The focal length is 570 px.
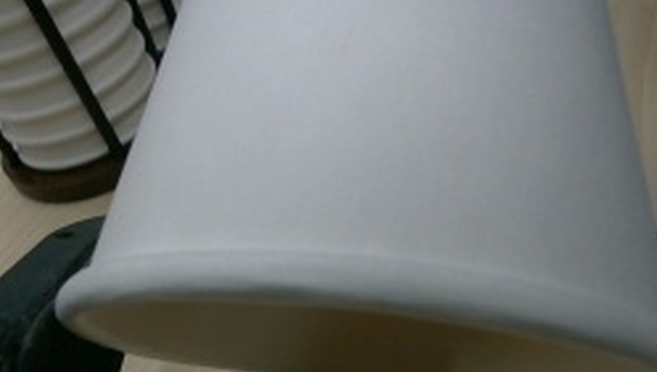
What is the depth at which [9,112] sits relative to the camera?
0.254 metres

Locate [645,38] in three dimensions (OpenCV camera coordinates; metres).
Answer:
(0.152, -0.071, 0.283)

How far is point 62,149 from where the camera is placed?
0.266 meters

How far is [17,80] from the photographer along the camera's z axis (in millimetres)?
242

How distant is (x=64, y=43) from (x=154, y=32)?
0.312ft

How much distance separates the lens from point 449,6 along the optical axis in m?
0.062

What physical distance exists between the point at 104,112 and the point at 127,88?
17mm

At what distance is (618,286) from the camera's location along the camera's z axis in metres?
0.056

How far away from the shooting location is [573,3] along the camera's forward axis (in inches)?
2.79

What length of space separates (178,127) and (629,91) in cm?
24.6

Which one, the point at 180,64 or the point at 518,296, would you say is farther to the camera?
the point at 180,64

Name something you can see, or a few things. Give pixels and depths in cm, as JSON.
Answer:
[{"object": "cup", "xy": [378, 151], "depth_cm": 5.4}]

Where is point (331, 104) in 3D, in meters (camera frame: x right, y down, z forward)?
(0.000, -0.008, 0.057)

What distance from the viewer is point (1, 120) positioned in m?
0.260

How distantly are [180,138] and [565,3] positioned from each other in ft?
0.157

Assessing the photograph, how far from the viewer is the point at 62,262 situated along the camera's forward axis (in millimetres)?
78
